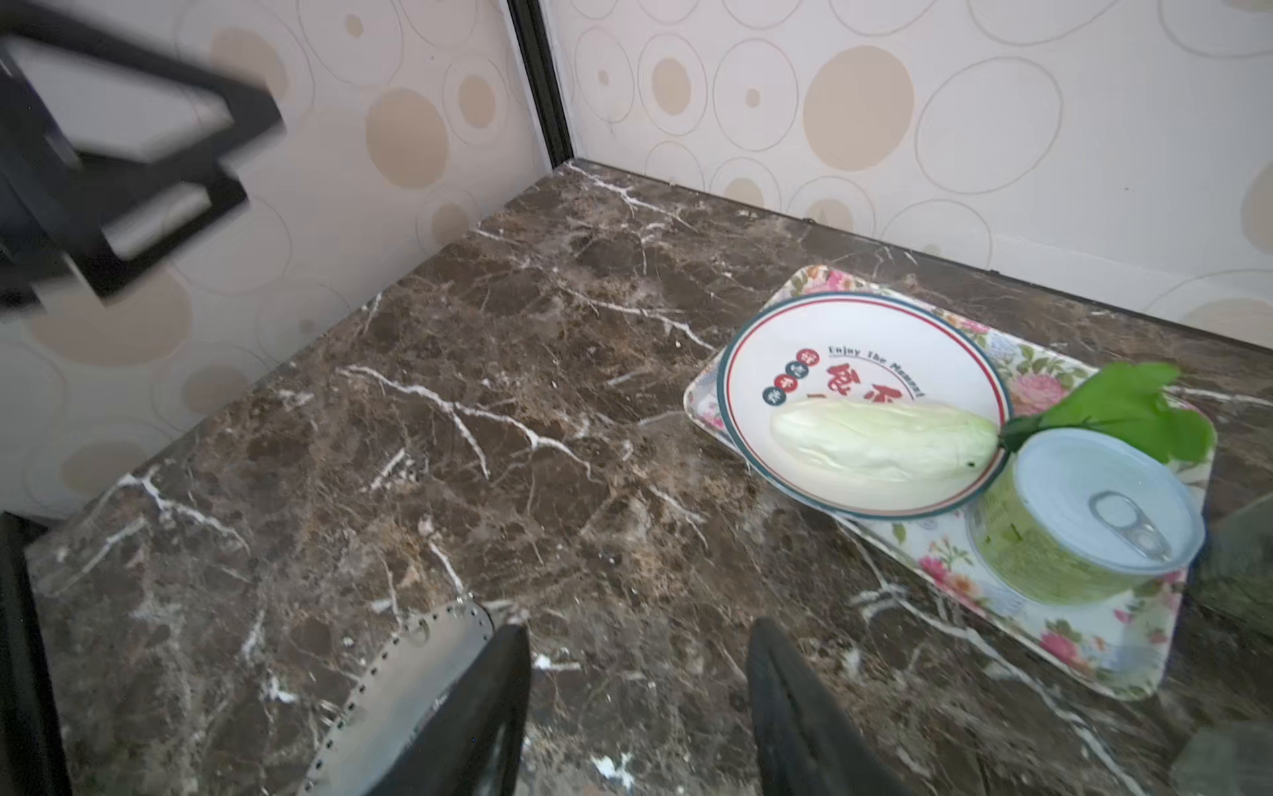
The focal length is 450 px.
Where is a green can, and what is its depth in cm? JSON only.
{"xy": [1085, 521], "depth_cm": 22.3}
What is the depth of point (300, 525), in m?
0.362
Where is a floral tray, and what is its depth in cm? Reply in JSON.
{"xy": [1107, 642], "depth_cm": 24.1}
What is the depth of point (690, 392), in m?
0.365
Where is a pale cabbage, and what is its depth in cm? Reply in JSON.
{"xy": [864, 440], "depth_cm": 28.1}
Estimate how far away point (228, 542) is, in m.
0.361
